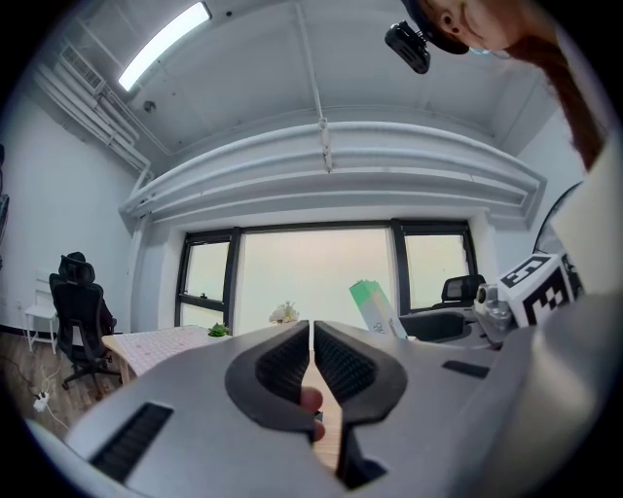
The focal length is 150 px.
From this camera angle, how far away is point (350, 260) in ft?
4.425

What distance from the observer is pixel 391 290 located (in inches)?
47.85

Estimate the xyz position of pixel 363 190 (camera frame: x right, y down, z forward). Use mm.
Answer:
(439, -488, 1149)

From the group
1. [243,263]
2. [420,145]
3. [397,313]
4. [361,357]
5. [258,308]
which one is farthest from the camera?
[243,263]

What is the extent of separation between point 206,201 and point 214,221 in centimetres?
29.1

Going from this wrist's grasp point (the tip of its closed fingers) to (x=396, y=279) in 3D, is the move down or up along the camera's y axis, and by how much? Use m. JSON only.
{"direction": "down", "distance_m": 0.228}

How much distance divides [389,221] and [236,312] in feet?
6.092

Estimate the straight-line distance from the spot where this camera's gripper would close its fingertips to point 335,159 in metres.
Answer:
1.051

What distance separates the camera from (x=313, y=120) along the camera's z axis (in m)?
1.368

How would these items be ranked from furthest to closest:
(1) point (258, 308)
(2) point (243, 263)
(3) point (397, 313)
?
(2) point (243, 263), (1) point (258, 308), (3) point (397, 313)

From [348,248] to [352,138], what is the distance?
3.027 feet

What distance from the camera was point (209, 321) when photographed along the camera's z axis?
4.714 ft

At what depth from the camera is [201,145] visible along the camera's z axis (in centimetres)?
164.2

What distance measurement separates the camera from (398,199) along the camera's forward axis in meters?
1.076

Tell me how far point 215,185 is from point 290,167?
28.13 inches

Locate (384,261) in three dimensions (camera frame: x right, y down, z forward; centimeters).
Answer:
(68.0, 12.2, 129.0)

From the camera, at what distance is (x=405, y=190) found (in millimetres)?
1087

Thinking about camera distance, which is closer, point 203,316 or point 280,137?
point 280,137

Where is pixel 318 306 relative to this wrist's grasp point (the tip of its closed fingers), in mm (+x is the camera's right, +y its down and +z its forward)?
(62, 489, 1189)

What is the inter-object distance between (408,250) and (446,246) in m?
0.453

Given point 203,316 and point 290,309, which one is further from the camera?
point 203,316

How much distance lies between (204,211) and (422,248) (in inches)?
91.53

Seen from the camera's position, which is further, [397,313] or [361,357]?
[397,313]

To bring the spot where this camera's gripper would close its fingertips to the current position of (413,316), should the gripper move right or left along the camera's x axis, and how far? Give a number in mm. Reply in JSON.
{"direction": "right", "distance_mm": 136}

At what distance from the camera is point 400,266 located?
1186mm

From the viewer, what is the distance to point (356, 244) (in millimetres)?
1372

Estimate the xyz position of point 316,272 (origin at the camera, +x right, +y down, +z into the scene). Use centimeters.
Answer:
(5.3, 23.4, 137.8)
